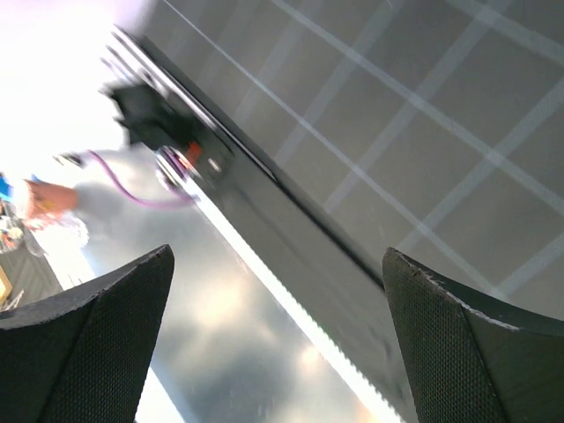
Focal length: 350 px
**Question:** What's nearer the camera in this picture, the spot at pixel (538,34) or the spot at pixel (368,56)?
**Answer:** The spot at pixel (538,34).

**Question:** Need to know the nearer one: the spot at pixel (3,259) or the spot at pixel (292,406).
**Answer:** The spot at pixel (292,406).

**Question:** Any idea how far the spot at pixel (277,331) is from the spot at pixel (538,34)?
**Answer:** 48.4 cm.

